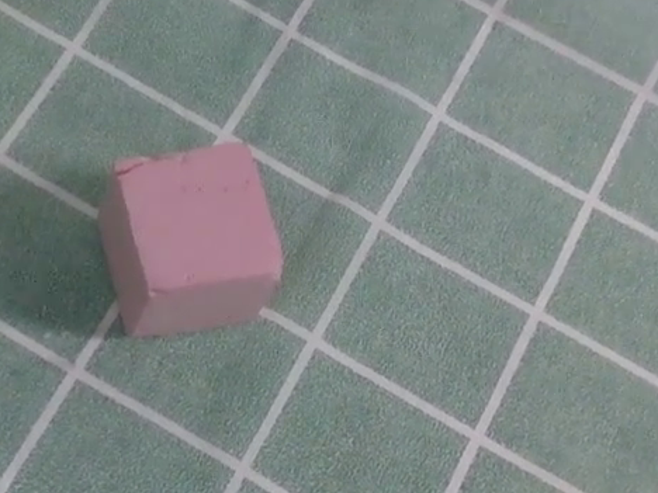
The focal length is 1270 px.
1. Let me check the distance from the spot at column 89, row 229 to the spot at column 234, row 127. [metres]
~0.05 m.
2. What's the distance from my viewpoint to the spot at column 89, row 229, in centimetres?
~34 cm.
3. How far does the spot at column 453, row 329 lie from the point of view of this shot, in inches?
~14 in.
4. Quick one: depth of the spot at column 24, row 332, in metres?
~0.32 m.
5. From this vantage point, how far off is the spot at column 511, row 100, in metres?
~0.39 m.
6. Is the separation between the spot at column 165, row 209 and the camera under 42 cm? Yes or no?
Yes.
